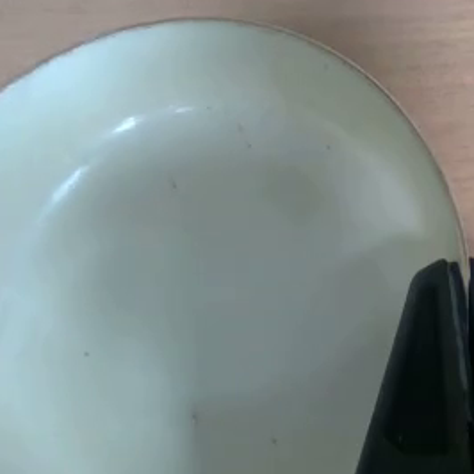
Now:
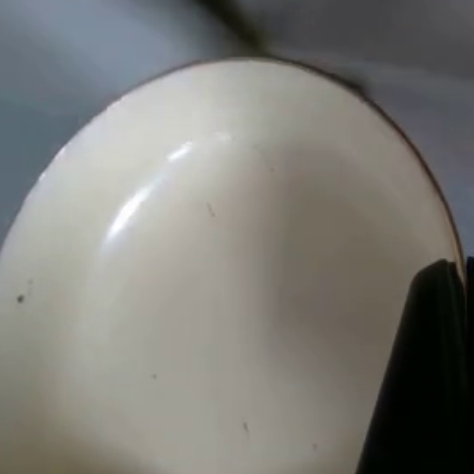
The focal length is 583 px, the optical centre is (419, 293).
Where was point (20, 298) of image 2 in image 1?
moved
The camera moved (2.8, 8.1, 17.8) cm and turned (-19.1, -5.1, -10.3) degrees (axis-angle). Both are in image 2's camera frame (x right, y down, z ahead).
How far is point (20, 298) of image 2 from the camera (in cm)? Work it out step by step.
Same point in image 1: it moved, so can't triangulate
Depth ≈ 15.9 cm
